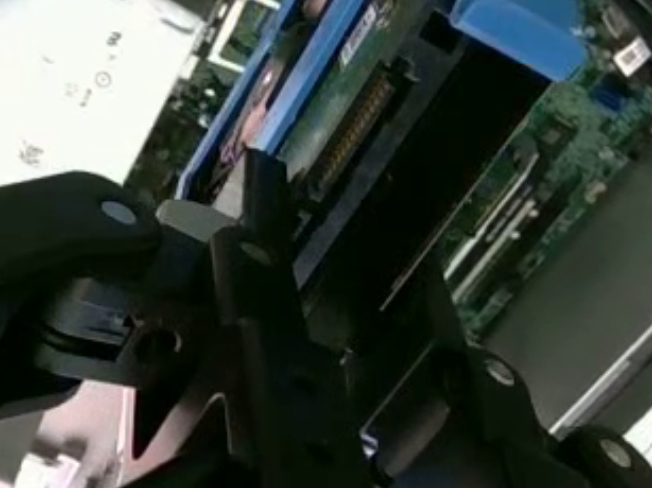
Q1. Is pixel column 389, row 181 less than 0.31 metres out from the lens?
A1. Yep

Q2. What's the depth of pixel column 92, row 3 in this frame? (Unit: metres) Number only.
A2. 0.319

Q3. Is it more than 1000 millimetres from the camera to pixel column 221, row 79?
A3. Nope

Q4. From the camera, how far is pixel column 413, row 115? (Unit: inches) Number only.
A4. 5.2

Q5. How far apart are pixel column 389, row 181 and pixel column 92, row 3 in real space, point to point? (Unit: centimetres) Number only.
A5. 22.5

